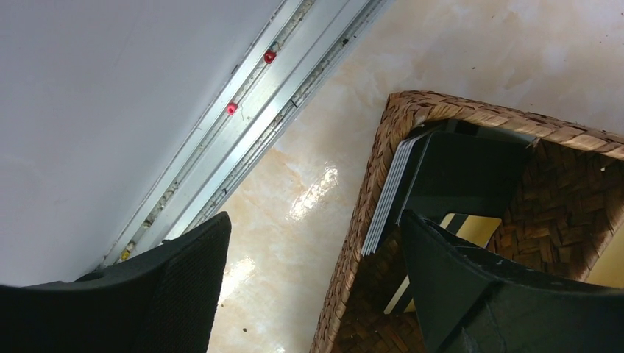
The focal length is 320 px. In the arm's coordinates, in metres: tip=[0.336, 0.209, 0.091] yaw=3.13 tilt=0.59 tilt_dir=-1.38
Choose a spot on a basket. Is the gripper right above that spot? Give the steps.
Basket: pixel (562, 218)
Going straight down, the gripper lands at: (331, 174)
Offset right in the image ≈ 0.117 m
Offset up in the image ≈ -0.002 m
Image right, in the arm's axes = (cos(yaw), sin(yaw)) = (cos(3.13), sin(3.13)) = (-1.000, 0.012)
Image up, in the arm's axes = (-sin(yaw), cos(yaw)) = (-0.012, -1.000)
Move = offset right * image right + offset up * image up = 0.117 * (-1.000, 0.012) + (-0.002) * (-0.012, -1.000) = (-0.117, 0.003) m
Target = tip + move = (0.336, 0.209) + (-0.117, 0.003) = (0.219, 0.212) m
Length of the move = sqrt((-0.117)^2 + 0.003^2) = 0.117 m
Lined up (within 0.02 m)? 0.117 >= 0.02, so no
